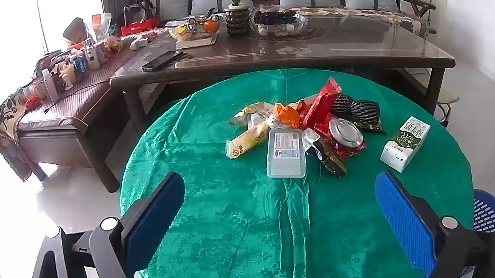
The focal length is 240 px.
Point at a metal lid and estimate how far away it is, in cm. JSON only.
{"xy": [346, 133], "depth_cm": 37.5}
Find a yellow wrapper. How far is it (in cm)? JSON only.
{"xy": [247, 145], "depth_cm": 39.6}
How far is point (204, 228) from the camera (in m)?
0.280
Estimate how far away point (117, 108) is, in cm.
87.2
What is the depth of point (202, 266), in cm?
23.2
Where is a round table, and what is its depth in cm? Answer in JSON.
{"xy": [211, 241], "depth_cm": 26.4}
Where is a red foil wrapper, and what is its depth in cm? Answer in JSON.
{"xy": [321, 105], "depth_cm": 40.1}
